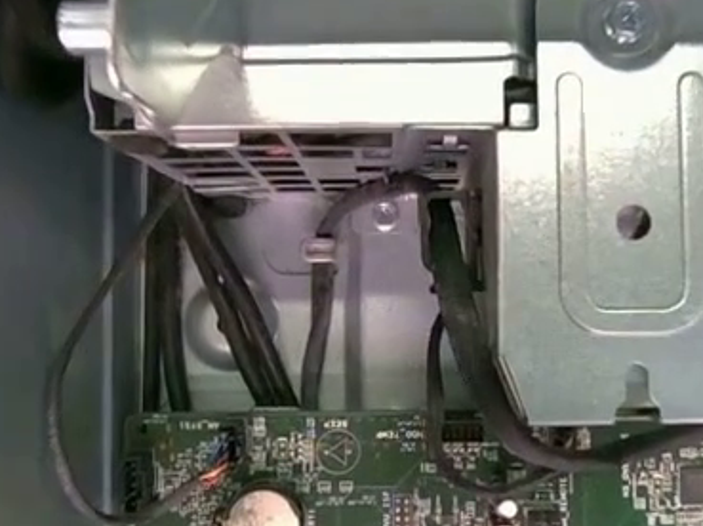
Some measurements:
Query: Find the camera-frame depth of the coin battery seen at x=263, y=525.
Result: 8.2 inches.
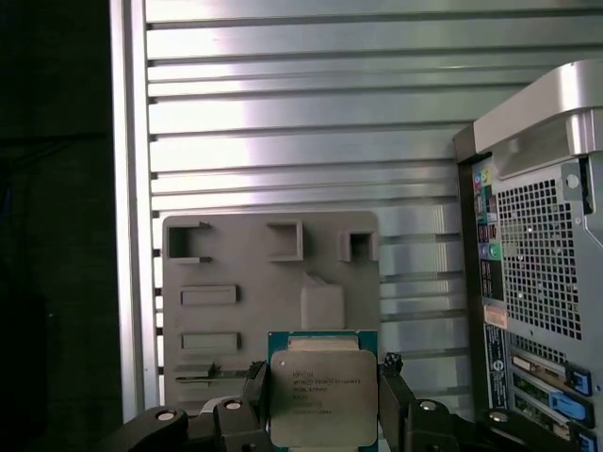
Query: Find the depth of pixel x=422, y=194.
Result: 15.4 inches.
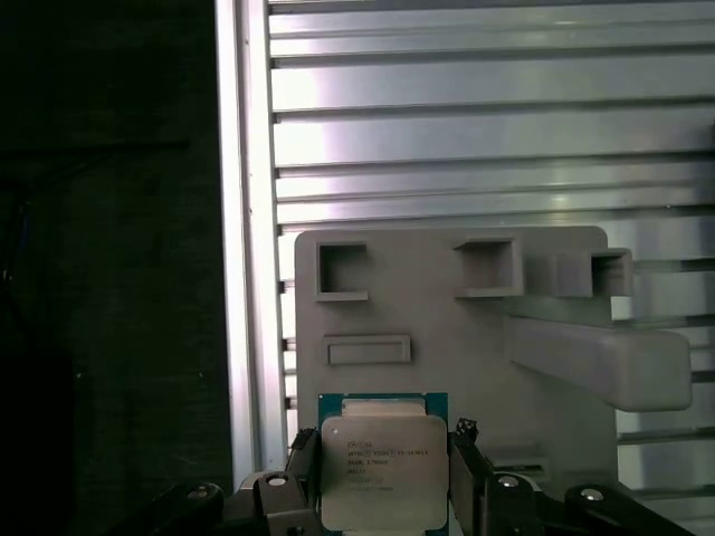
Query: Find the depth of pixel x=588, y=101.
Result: 12.5 inches.
